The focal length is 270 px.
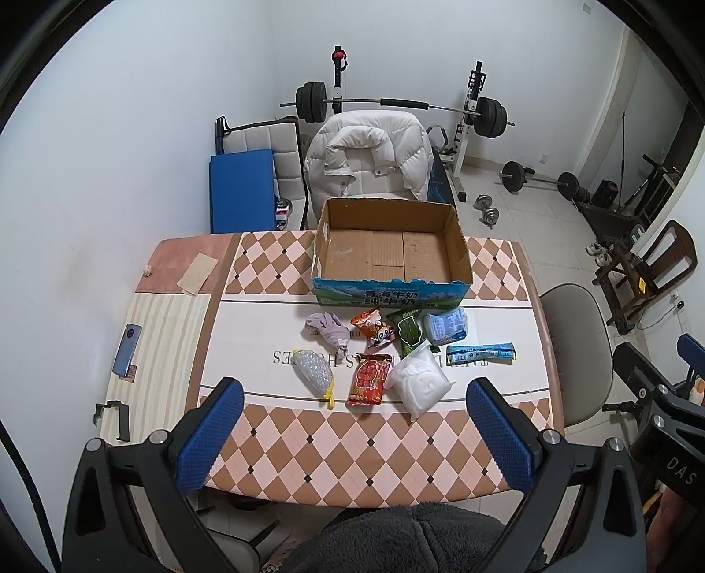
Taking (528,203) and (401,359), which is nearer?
(401,359)

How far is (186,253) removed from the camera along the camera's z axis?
0.759 meters

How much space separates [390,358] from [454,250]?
12.81 inches

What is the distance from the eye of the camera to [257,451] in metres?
0.491

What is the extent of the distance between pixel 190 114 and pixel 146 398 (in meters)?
1.134

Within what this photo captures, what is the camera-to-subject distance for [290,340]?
2.030 feet

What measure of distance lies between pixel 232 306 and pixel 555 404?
0.891 metres

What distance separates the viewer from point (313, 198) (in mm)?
1122

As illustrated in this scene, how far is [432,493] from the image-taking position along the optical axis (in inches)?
17.58

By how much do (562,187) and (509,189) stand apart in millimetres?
829

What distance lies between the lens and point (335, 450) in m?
0.500

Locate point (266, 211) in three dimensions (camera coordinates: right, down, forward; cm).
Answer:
(-37.0, -36.6, 106.0)

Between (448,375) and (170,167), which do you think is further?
(170,167)

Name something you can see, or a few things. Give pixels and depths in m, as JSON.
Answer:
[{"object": "orange snack bag", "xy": [375, 329], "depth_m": 0.583}, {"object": "red packet", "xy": [369, 378], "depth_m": 0.530}, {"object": "empty cardboard box", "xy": [390, 253], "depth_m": 0.724}, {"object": "green packet", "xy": [409, 329], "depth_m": 0.578}, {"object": "long blue packet", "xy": [480, 354], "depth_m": 0.583}, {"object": "white plastic bag", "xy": [419, 386], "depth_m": 0.504}]

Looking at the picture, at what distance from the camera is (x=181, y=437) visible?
69 mm

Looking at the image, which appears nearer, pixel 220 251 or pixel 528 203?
pixel 220 251

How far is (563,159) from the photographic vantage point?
6.094ft

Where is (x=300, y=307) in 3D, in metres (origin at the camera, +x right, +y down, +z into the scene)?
(-0.132, 0.023, 0.662)
